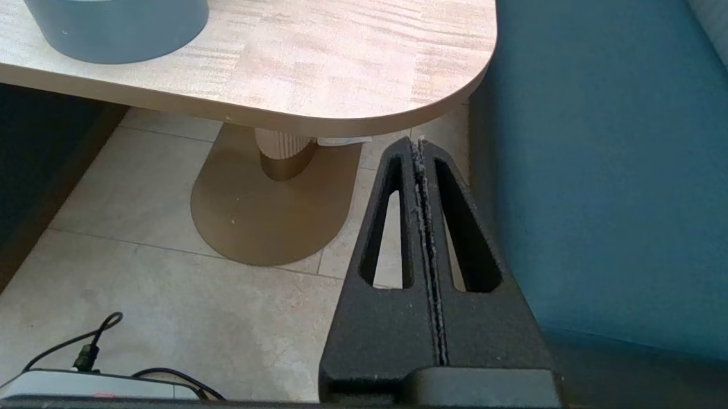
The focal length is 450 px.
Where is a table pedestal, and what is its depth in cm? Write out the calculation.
Location: (268, 220)
Opposite edges: (193, 187), (348, 210)
Size in the image = √((348 - 193)² + (210 - 187)²) = 157 px
Physical size ≈ 38.8 cm
Distance = focal length · physical size / size in the image = 450 · 38.8 / 157 = 111.2 cm
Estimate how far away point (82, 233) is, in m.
1.010
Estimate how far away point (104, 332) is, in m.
0.889
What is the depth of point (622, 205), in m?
0.646
